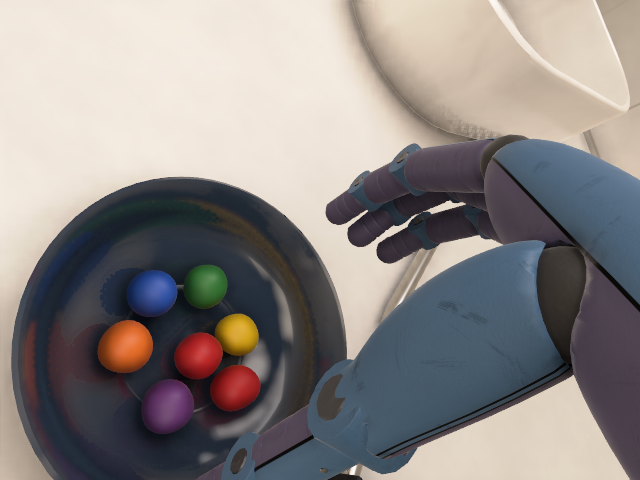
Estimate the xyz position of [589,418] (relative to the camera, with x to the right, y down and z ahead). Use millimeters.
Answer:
(333, 221, 545)

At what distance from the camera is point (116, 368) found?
0.209m

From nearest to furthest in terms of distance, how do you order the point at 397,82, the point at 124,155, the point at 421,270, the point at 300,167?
1. the point at 124,155
2. the point at 300,167
3. the point at 421,270
4. the point at 397,82

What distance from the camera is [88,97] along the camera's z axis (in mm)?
266

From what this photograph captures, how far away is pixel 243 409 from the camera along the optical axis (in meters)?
0.255

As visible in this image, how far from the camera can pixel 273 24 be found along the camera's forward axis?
39.4cm

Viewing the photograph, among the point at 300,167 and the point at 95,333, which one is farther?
the point at 300,167

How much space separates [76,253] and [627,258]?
0.691 feet

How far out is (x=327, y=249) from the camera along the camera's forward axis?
1.156 ft

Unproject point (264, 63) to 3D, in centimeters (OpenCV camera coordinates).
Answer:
(-4.7, -14.9, 37.1)

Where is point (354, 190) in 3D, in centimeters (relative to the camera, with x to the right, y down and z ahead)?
(1.6, -2.3, 20.5)

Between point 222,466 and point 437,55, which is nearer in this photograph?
point 222,466

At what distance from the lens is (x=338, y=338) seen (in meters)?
0.269

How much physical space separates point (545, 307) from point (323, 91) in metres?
0.365

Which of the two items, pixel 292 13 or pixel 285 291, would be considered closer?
pixel 285 291

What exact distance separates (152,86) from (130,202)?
0.117 m

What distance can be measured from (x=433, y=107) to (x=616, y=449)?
463 millimetres

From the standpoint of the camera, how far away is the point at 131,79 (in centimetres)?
28.8

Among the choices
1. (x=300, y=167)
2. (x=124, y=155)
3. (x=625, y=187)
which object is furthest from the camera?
(x=300, y=167)

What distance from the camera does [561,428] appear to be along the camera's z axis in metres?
0.496

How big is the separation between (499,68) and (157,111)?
0.327 meters

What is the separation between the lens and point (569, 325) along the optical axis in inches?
3.02

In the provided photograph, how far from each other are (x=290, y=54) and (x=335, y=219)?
23.7 centimetres
